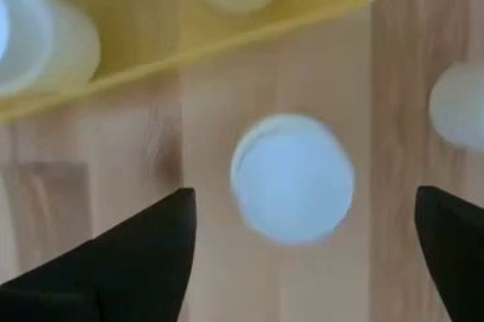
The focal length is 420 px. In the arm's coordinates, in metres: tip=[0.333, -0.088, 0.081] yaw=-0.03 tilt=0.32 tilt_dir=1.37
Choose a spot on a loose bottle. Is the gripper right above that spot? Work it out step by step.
Loose bottle: pixel (292, 177)
Going straight down, the gripper lands at: (302, 195)
Error right in the picture ~ -0.003 m
Error up in the picture ~ 0.006 m
Picture right, in the arm's axes = (cos(yaw), sin(yaw)) = (cos(-0.03), sin(-0.03)) = (1.000, -0.030)
Picture up, in the arm's axes = (-sin(yaw), cos(yaw)) = (0.030, 1.000)
Move = error right * picture right + error up * picture up = -0.003 * (1.000, -0.030) + 0.006 * (0.030, 1.000) = (-0.003, 0.006) m
Goal = tip + move = (0.333, -0.088) + (-0.003, 0.006) = (0.330, -0.082) m
Distance to move = sqrt((-0.003)**2 + 0.006**2) = 0.007 m
Lined up (within 0.02 m)? 0.007 < 0.02, so yes
